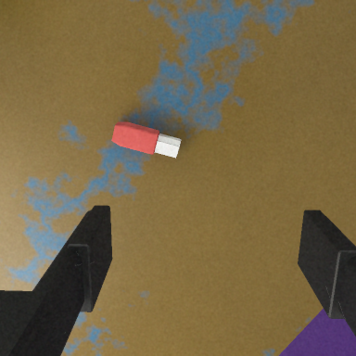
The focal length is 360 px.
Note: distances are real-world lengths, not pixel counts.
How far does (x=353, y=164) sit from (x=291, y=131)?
0.163ft

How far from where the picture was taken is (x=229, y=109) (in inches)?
9.32

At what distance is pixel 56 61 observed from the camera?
0.752 feet

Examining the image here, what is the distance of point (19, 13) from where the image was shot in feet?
0.723

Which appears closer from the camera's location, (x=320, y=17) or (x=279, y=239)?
(x=320, y=17)

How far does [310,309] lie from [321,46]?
19.5cm

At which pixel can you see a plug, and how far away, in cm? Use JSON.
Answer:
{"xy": [144, 139], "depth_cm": 23.1}

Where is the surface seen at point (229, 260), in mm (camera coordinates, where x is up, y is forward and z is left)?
(-62, 273, -39)

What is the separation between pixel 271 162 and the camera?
248 millimetres

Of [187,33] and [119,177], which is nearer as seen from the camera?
[187,33]

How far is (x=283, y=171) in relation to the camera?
250mm

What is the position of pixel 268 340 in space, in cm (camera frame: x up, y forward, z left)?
(-13.3, 29.6, -7.4)

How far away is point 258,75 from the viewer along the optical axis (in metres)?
0.230

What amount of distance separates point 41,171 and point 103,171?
0.044 m

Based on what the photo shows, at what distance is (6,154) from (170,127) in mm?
115

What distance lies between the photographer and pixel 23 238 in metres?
0.270

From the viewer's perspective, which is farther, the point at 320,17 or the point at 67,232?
the point at 67,232

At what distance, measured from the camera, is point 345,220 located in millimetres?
260
